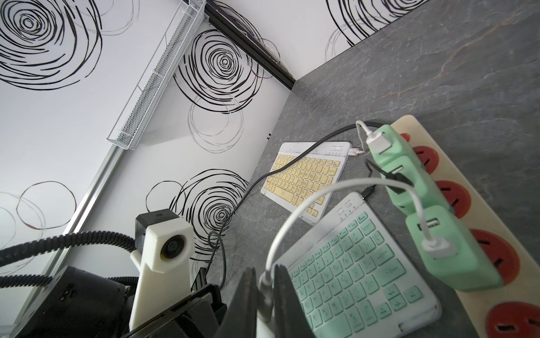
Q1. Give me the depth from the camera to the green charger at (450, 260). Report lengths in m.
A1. about 0.112m

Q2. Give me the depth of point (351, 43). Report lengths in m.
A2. about 0.500m

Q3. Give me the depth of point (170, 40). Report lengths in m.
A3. about 0.557m

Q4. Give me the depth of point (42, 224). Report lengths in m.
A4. about 0.501m

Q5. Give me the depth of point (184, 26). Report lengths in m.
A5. about 0.571m

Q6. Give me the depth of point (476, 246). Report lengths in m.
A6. about 0.118m

